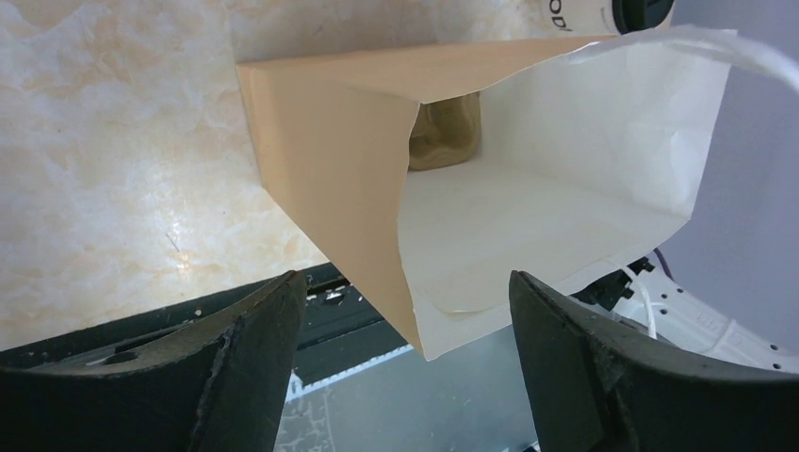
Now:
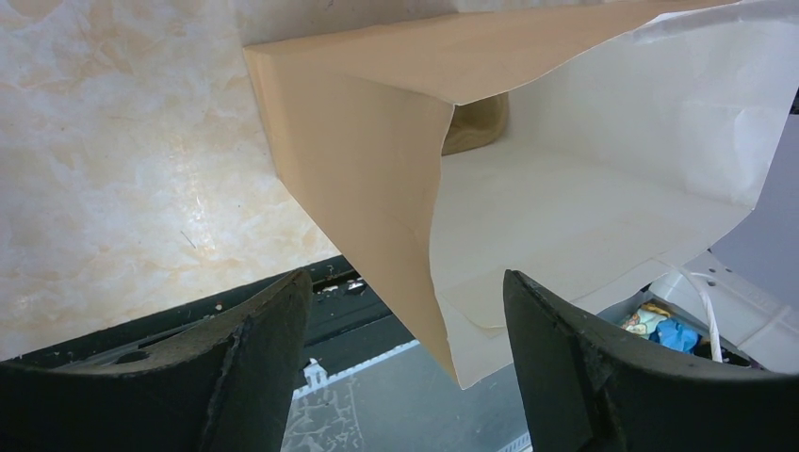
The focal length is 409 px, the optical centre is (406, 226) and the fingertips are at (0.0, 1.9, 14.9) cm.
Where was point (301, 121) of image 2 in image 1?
[288, 129]
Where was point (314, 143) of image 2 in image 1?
[300, 148]
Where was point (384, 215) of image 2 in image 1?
[361, 205]
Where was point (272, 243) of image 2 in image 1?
[254, 250]
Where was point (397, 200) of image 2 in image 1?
[372, 189]
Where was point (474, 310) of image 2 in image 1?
[442, 299]
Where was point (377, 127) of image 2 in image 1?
[356, 127]
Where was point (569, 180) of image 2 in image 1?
[532, 194]
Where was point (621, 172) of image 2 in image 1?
[577, 188]
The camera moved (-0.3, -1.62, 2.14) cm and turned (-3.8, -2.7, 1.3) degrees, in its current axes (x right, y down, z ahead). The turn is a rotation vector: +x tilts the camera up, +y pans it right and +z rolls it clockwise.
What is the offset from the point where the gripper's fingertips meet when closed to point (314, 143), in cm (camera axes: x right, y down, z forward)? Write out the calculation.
In image 1: (300, 148)
Lens distortion: small
With the camera's turn undone = (300, 148) rotated by (3.8, 2.7, -1.3) degrees = (317, 123)
Shift in y = 123 - 143 = -20 px
Pixels from centre = 123 - 226 = -103 px
Depth = (focal length * move down - pixels from centre * move ahead) / shift = (409 * (-1.62) - (-103) * 2.14) / (-20) = (-662.58 - (-220.42)) / (-20) = -442.16 / (-20) = 22.1 cm
Right of the camera = (x - centre x) * depth / focal length = (314 - 406) * 22.1 / 409 = -5.0 cm
Down from the camera = (y - centre y) * depth / focal length = (143 - 226) * 22.1 / 409 = -4.5 cm
From the fingertips = (right, down, depth) - fingertips = (-5.0, -4.5, 22.1) - (0.0, 1.9, 14.9) = (-5.0, -6.4, 7.2) cm
Is that point where the fingertips would close? no
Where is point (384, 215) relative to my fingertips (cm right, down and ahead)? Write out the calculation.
In image 1: (361, 205)
Lens distortion: small
With the camera's turn undone = (361, 205) rotated by (3.8, 2.7, -1.3) degrees = (379, 179)
Shift in y = 179 - 215 = -36 px
Pixels from centre = 179 - 226 = -47 px
Depth = (focal length * move down - pixels from centre * move ahead) / shift = (409 * (-1.62) - (-47) * 2.14) / (-36) = (-662.58 - (-100.58)) / (-36) = -562 / (-36) = 15.6 cm
Right of the camera = (x - centre x) * depth / focal length = (384 - 406) * 15.6 / 409 = -0.8 cm
Down from the camera = (y - centre y) * depth / focal length = (215 - 226) * 15.6 / 409 = -0.4 cm
From the fingertips = (right, down, depth) - fingertips = (-0.8, -0.4, 15.6) - (0.0, 1.9, 14.9) = (-0.8, -2.3, 0.7) cm
Is that point where the fingertips would close? no
